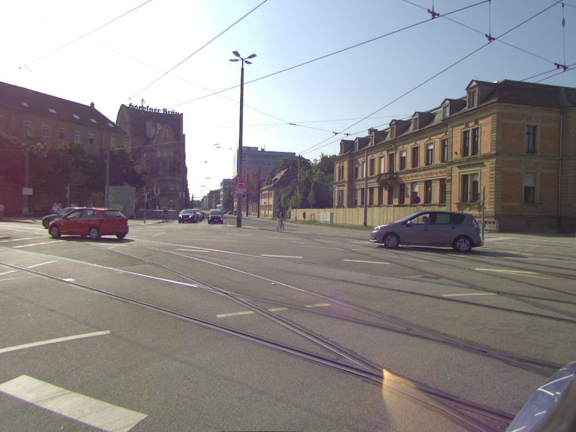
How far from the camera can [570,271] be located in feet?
32.7

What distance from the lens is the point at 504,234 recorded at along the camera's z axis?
1081 inches

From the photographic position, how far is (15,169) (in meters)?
44.3

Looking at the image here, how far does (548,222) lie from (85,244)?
3693 centimetres

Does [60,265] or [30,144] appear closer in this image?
[60,265]

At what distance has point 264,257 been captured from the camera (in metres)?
10.7

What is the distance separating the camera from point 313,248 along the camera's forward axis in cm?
1358

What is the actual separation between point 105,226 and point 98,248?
3636mm

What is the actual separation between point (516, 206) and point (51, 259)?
35180 mm

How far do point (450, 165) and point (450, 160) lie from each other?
0.50 metres

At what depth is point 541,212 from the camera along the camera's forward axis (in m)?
33.2

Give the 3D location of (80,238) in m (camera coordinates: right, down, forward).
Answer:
(-9.25, 0.97, 15.34)

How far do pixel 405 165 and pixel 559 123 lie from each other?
16.6 m

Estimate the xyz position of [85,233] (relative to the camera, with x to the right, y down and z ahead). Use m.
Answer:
(-9.25, 0.77, 15.74)

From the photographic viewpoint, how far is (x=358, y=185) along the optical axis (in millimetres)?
58840

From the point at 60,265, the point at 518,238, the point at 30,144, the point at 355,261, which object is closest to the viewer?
the point at 60,265

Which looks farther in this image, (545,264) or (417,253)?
(417,253)

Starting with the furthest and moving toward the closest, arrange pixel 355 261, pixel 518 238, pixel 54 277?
pixel 518 238 > pixel 355 261 > pixel 54 277

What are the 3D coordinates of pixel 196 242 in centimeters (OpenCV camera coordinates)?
(-387, 108, 1475)

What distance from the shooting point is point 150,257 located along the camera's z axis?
10.1 meters

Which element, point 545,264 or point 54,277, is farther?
point 545,264

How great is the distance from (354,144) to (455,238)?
50.2 metres

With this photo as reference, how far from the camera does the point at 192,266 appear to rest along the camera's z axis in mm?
8601
